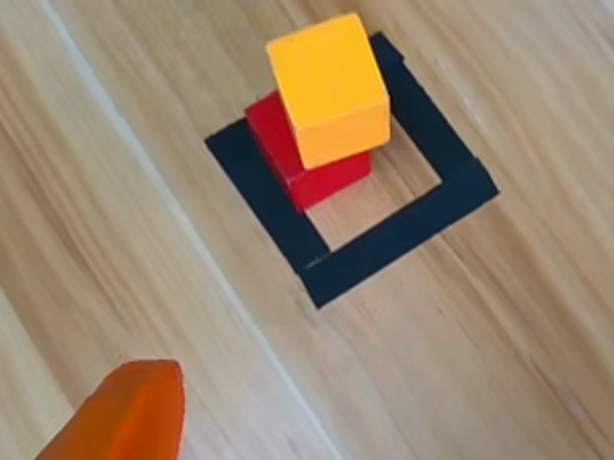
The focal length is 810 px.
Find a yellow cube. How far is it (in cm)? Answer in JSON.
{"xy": [327, 68], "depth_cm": 30.7}
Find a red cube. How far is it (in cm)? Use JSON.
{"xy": [313, 185], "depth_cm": 36.7}
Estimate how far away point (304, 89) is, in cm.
30.6
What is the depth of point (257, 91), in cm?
39.3
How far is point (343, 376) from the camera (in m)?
0.37
